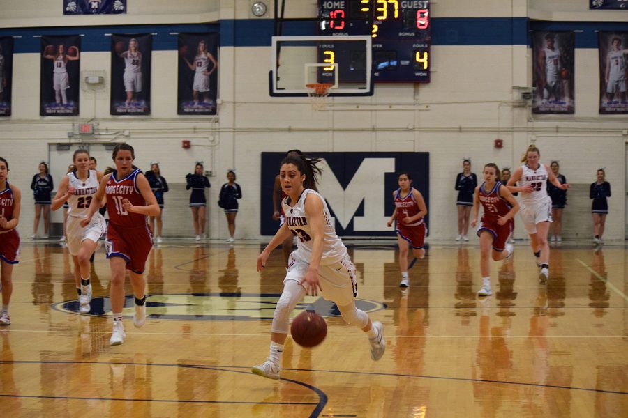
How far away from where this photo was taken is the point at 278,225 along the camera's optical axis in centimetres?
2181

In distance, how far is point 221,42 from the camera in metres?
21.7

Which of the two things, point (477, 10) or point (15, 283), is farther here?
point (477, 10)

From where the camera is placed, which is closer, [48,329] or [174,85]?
[48,329]

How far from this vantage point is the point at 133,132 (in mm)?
22172

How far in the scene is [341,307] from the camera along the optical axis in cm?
615

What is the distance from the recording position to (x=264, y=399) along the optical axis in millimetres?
5273

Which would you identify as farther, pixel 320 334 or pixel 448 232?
pixel 448 232

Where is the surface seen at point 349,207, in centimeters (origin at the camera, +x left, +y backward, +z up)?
(-95, -2167, 3)

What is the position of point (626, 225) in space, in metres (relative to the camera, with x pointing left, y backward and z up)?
(-8.40, -21.53, -0.44)

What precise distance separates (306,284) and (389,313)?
3.95 m

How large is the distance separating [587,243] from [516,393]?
15.9 meters

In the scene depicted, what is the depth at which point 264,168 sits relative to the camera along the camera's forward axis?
21.8m

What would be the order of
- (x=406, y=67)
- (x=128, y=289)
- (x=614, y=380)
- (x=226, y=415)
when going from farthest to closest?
1. (x=406, y=67)
2. (x=128, y=289)
3. (x=614, y=380)
4. (x=226, y=415)

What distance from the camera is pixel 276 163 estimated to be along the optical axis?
2166 centimetres

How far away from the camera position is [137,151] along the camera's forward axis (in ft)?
73.0

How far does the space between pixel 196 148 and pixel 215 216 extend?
77.2 inches

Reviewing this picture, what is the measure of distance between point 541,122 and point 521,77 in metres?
1.33

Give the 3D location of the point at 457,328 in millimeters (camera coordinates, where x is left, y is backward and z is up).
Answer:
(-1465, -8180, -1222)

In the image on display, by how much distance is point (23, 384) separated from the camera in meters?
5.65

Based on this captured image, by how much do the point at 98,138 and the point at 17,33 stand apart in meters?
3.85

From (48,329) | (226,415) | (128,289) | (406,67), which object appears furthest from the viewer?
(406,67)

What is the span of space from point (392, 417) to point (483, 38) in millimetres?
17798
